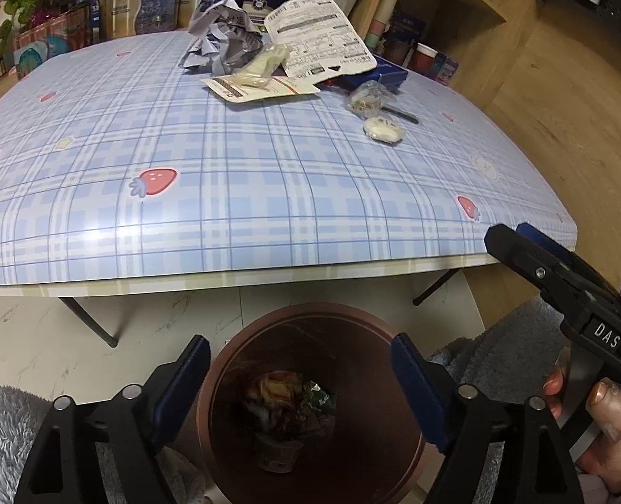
Depth comparison between pixel (x=236, y=365) and pixel (x=73, y=280): which is farther?
Pixel (x=236, y=365)
Depth of pixel (x=264, y=418) from the viewer (centimeters)?
38.0 centimeters
Judge whether pixel (x=101, y=361) lies more than 30 centimeters away from the camera. Answer yes or no.
Yes
Is pixel (x=321, y=400) more distant from the camera than 20 centimeters? Answer yes or no.
Yes
Tell which is farther away: pixel (x=131, y=182) or pixel (x=354, y=471).
Pixel (x=354, y=471)
distance from pixel (x=321, y=400) to pixel (x=131, y=182) (centimeters)?
43.4 centimeters
Determine the distance from pixel (x=101, y=361) to pixel (x=73, y=280). (Unit: centimeters)
51.3 centimeters
Now find how far pixel (x=264, y=418) is from pixel (x=236, y=365). (Unit: centimeters)
17.3 centimeters
